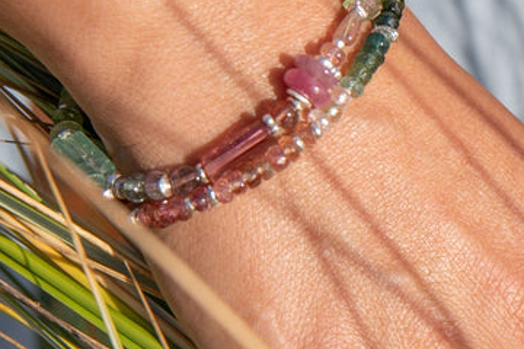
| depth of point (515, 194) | 0.291 meters |
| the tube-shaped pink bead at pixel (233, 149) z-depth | 0.273 meters |
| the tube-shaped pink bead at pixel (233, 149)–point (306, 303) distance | 0.028 meters |
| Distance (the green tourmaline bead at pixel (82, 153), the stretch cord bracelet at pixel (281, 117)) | 0.035 meters |
